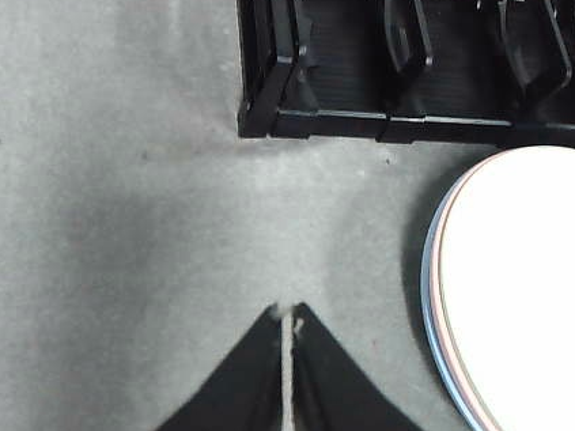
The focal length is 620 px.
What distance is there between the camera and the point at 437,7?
0.42 metres

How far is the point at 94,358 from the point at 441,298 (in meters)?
0.17

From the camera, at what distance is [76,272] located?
0.30 meters

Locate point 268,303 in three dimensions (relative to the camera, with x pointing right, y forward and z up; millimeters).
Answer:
(-10, 322, -46)

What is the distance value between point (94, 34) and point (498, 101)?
25.6cm

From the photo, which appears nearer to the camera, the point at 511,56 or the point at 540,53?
the point at 540,53

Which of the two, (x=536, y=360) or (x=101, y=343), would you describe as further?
(x=536, y=360)

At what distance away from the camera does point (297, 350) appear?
0.337ft

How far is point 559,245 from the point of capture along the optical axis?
1.277 feet

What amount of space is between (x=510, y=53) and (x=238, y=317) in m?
0.25

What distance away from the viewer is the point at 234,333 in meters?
0.31

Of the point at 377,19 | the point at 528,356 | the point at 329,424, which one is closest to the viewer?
the point at 329,424

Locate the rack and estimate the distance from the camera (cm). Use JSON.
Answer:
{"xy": [413, 40], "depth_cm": 32.0}

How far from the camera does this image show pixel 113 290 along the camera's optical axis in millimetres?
301

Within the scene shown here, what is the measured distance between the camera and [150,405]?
289mm

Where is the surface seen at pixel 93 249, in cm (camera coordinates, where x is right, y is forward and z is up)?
(-9.5, 30.5, -1.7)

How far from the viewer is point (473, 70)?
0.41 metres

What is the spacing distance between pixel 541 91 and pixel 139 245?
0.25 meters
